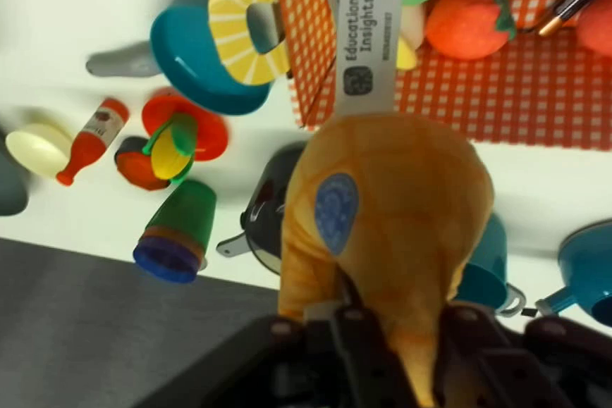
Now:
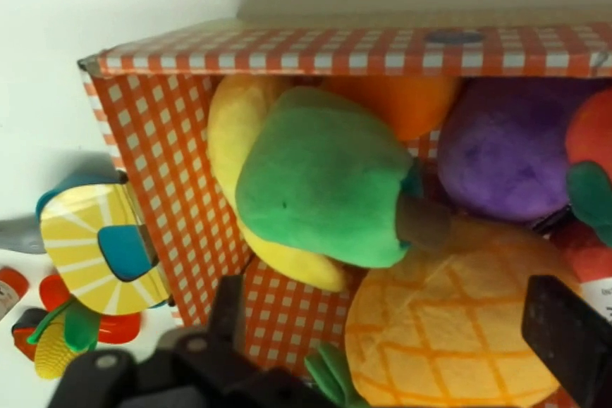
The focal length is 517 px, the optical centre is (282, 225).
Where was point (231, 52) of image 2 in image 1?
out of view
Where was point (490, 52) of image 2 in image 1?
out of view
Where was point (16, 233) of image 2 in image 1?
[126, 59]
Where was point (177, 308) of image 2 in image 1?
[293, 81]
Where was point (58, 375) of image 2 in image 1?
[172, 175]
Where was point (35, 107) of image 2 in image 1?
out of view
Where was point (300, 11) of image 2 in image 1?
out of view
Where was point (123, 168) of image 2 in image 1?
out of view
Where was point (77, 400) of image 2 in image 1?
on the gripper
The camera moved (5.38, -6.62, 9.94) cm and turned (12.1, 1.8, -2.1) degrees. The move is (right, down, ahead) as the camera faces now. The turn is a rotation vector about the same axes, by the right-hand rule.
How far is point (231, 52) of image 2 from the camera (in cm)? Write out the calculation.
In image 1: out of view, so can't triangulate
Depth by eye ≈ 17.2 cm
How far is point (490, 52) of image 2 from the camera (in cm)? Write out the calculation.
In image 1: out of view, so can't triangulate
Depth by eye ≈ 14.5 cm
